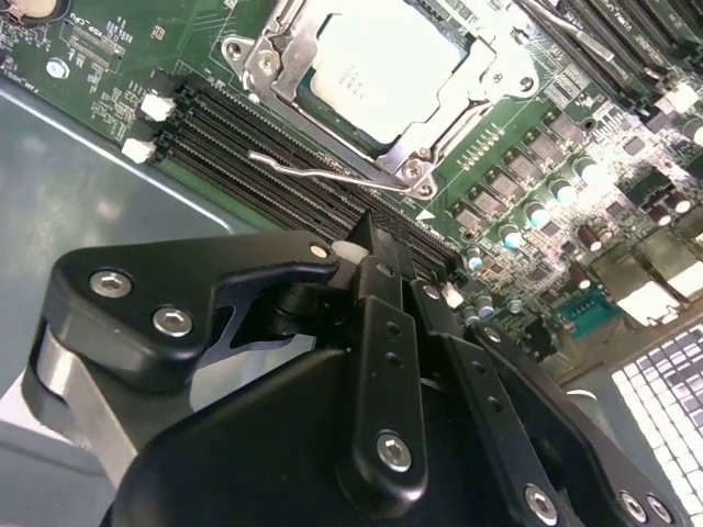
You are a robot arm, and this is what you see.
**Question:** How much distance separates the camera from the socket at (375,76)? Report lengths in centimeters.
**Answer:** Somewhere near 15.8 centimeters.

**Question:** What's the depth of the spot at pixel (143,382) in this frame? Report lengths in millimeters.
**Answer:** I'd say 69 millimeters.

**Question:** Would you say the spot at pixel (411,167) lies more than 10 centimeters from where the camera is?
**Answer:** Yes.

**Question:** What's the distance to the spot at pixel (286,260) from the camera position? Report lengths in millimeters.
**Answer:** That's 105 millimeters.

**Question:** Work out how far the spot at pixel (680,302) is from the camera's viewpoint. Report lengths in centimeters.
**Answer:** The camera is 18.8 centimeters from the spot at pixel (680,302).

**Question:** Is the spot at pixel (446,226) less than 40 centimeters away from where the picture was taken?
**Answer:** Yes.

